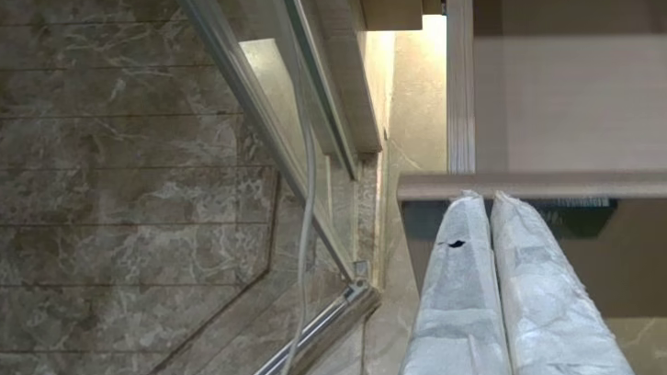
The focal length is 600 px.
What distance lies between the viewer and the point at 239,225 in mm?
727

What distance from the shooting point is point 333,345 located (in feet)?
2.154

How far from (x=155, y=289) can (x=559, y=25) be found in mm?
505

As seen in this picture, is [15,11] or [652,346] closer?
[652,346]

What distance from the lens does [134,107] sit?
82.2 cm

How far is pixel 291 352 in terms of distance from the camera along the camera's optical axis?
2.040ft

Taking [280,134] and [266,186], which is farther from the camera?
[266,186]

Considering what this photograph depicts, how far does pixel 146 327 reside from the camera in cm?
67.9

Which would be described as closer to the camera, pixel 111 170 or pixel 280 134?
pixel 280 134

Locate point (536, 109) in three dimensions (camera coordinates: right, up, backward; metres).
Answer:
(0.166, 0.064, -0.480)

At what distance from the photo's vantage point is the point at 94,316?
69.4 centimetres

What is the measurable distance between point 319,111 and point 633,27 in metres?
0.282

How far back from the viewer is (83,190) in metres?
0.776

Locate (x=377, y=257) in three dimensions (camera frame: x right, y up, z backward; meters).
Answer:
(0.048, -0.080, -0.670)

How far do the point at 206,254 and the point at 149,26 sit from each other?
0.347m

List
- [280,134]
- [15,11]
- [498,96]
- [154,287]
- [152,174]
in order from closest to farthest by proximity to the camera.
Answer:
1. [280,134]
2. [498,96]
3. [154,287]
4. [152,174]
5. [15,11]

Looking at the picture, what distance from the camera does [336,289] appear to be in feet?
2.135

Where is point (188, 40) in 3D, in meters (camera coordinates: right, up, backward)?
(-0.188, 0.191, -0.855)

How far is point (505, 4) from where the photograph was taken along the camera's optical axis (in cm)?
52.4

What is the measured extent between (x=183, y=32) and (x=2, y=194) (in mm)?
299

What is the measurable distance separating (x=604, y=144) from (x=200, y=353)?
464mm

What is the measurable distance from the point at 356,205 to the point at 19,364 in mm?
395

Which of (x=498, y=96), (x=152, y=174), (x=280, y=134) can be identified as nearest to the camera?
(x=280, y=134)
